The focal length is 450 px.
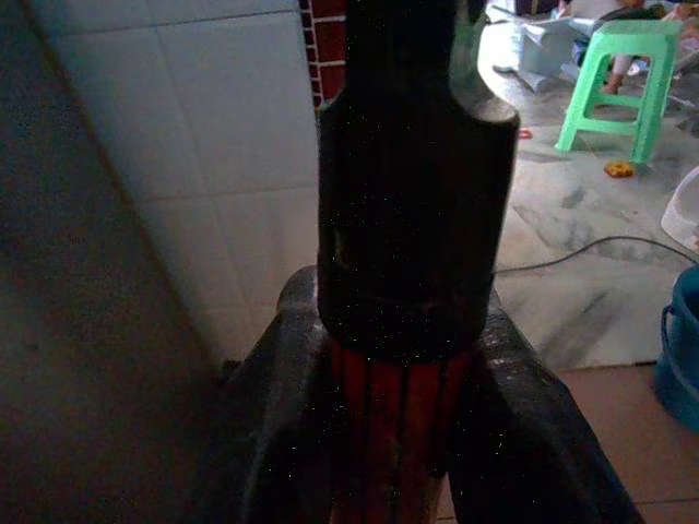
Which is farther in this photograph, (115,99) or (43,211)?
(115,99)

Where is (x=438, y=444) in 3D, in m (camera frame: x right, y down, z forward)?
(0.013, 0.028, 0.068)

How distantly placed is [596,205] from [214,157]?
1.186m

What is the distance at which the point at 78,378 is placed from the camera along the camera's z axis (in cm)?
45.5

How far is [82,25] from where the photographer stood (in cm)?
51.5

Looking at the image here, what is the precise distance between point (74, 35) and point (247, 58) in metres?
0.199

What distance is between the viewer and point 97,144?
0.605 meters

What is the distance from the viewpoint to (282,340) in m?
0.067

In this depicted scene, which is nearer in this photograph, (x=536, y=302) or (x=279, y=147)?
(x=279, y=147)

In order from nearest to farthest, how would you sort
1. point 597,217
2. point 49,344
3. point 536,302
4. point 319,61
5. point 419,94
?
point 419,94
point 49,344
point 319,61
point 536,302
point 597,217

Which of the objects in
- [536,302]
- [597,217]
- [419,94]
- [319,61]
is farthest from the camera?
[597,217]

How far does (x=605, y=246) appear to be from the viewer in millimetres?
1204

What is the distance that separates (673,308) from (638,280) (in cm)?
36.1

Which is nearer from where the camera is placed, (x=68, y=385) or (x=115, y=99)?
(x=68, y=385)

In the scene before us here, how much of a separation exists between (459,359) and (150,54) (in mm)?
595

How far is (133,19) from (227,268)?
0.373 metres

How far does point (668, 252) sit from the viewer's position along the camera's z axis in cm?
115.5

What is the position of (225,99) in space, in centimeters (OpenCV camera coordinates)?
(-16.0, -20.2, 56.5)

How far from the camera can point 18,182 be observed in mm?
407

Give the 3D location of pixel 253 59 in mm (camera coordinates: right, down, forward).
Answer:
(-118, -239, 534)

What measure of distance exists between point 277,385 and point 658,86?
5.758ft

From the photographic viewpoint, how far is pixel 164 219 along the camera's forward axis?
26.83 inches

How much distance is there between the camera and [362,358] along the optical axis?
0.061 metres
